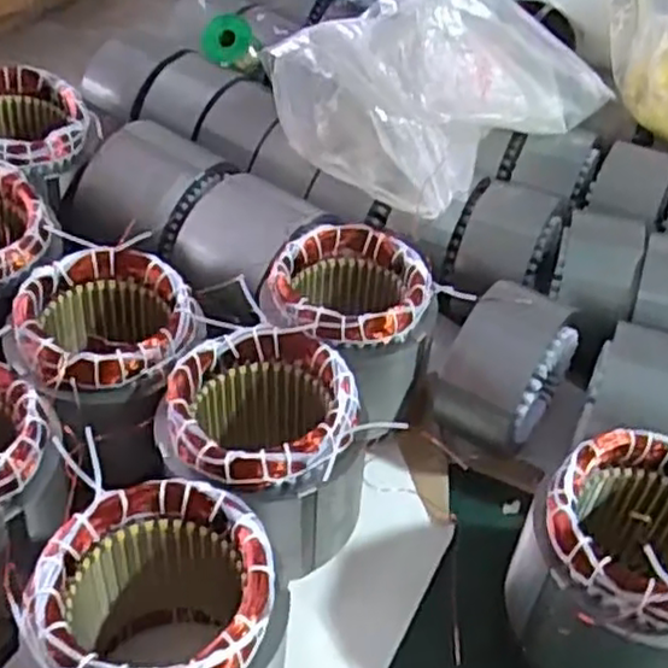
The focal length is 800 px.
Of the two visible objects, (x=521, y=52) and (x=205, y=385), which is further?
(x=521, y=52)

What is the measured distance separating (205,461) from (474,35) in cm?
51.3

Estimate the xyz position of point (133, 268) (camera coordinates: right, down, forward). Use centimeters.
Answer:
(-17.3, -5.7, 70.2)

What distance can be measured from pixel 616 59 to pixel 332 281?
509 mm

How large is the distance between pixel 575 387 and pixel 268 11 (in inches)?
25.13

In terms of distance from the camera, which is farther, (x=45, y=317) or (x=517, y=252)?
(x=517, y=252)

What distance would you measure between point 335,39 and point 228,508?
462 millimetres

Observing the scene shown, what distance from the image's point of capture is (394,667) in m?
0.606

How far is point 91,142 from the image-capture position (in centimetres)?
81.4

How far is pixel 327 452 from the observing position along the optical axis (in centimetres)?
57.6

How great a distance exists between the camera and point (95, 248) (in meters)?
0.693

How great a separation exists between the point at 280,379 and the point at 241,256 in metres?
0.178

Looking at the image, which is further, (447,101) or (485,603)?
(447,101)

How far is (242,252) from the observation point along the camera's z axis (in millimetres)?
797

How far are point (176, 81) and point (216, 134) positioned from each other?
83 mm

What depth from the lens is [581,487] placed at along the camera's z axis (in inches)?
22.45

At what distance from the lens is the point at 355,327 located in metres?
0.664

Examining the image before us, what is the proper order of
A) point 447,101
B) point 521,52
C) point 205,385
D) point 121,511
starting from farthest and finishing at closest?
point 521,52, point 447,101, point 205,385, point 121,511

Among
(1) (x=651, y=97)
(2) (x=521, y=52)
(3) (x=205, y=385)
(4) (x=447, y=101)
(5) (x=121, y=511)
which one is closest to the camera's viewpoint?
(5) (x=121, y=511)

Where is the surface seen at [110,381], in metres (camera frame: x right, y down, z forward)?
(-0.170, 0.036, 0.622)

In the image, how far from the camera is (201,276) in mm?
802

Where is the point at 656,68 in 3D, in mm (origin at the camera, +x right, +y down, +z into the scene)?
(388, -320, 948)

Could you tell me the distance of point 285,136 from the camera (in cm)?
90.3
